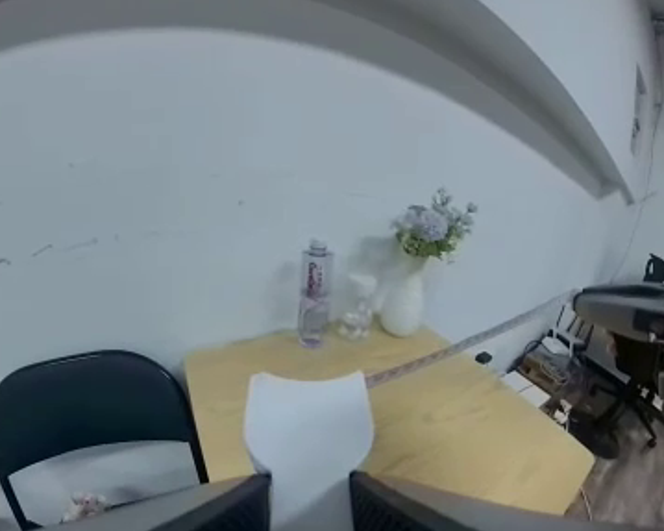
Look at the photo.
How much distance separates the camera from the case at x=309, y=433 in centimeters? Round it. Reply in plain English.
Roughly 10 centimeters from the viewpoint.
How much distance separates the camera from the point at x=385, y=200 in centimeters? Round it. Reply in plain English.
Roughly 67 centimeters from the viewpoint.
How much distance separates the camera from the point at x=163, y=285 in centimeters? Round it. Reply in plain English.
Roughly 46 centimeters from the viewpoint.
How much distance separates the camera from the point at x=111, y=322 in centimeters? Round it. Reply in plain English.
Roughly 42 centimeters from the viewpoint.
How much distance separates the camera from the point at x=539, y=265 in centimeters? Round it. Reply in plain English.
Roughly 126 centimeters from the viewpoint.
